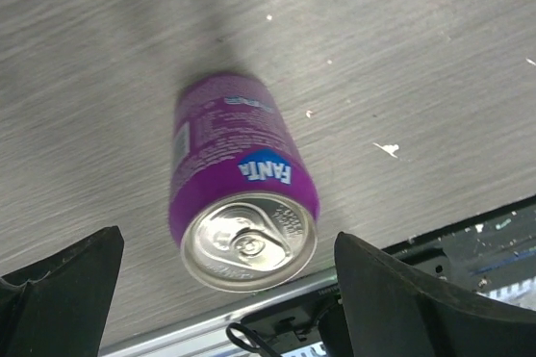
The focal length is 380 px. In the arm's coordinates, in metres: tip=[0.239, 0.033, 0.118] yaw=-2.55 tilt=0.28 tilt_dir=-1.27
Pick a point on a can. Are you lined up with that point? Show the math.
Can: pixel (244, 196)
Going straight down, the gripper lands at: (227, 236)
Offset right in the picture ≈ 0.006 m
Offset up in the picture ≈ 0.021 m
Picture right, in the arm's axes = (cos(yaw), sin(yaw)) = (cos(-2.55), sin(-2.55)) = (-0.830, -0.558)
Picture up, in the arm's axes = (-sin(yaw), cos(yaw)) = (0.558, -0.830)
Move = offset right × picture right + offset up × picture up = 0.006 × (-0.830, -0.558) + 0.021 × (0.558, -0.830) = (0.007, -0.021) m
New position = tip + move = (0.239, 0.033) + (0.007, -0.021) = (0.246, 0.012) m
Length of the move = √(0.007² + (-0.021)²) = 0.022 m
Lined up (within 0.02 m)? 0.022 ≥ 0.02, so no
